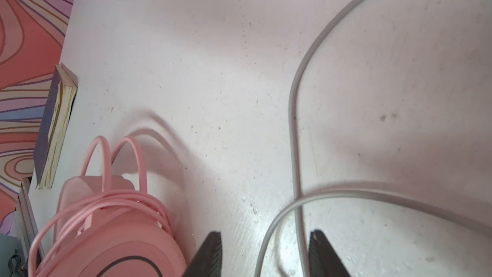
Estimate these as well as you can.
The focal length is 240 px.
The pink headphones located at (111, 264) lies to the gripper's left.
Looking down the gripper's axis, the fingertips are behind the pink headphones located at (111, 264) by 1.6 inches.
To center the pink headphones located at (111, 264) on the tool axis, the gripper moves 4.0 inches left and 2.9 inches down.
